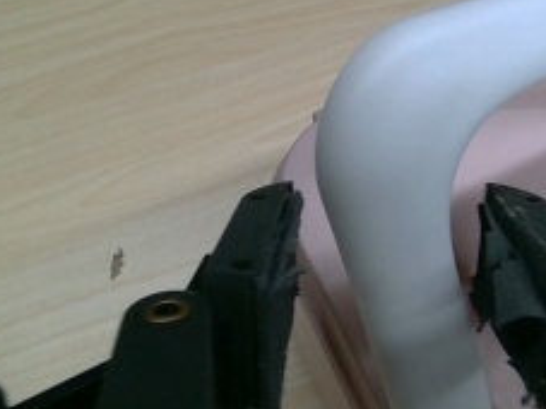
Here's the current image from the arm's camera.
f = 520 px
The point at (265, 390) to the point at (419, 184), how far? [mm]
39 millimetres
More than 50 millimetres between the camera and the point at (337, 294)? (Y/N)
Y
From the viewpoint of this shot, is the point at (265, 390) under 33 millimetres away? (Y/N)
N
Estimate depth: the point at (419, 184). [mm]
81 millimetres
